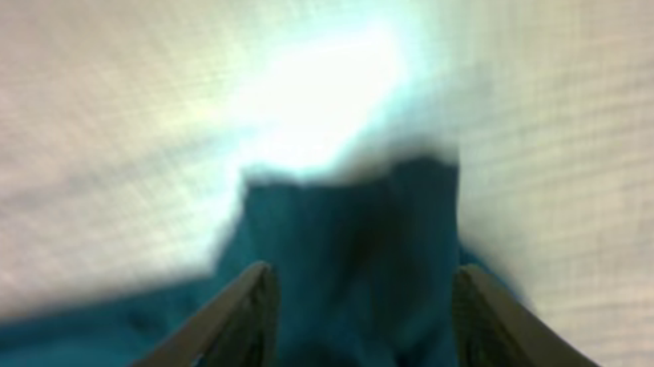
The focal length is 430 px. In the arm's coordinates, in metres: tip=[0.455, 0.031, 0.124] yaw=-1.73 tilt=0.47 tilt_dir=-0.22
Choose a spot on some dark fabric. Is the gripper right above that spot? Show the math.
Dark fabric: at (356, 242)
Going straight down, the gripper lands at: (356, 206)
Gap right in the image ≈ 0.000 m
Gap up in the image ≈ -0.018 m
Image right, in the arm's axes = (cos(yaw), sin(yaw)) = (cos(-1.73), sin(-1.73)) = (-0.159, -0.987)
Image up, in the arm's axes = (-sin(yaw), cos(yaw)) = (0.987, -0.159)
Move = gap right · image right + gap up · image up = 0.000 · (-0.159, -0.987) + (-0.018) · (0.987, -0.159) = (-0.018, 0.003) m
Target = tip + move = (0.455, 0.031) + (-0.018, 0.003) = (0.437, 0.034) m
Length of the move = √((-0.018)² + 0.003²) = 0.018 m
Lined up (within 0.02 m)? 0.018 < 0.02, so yes
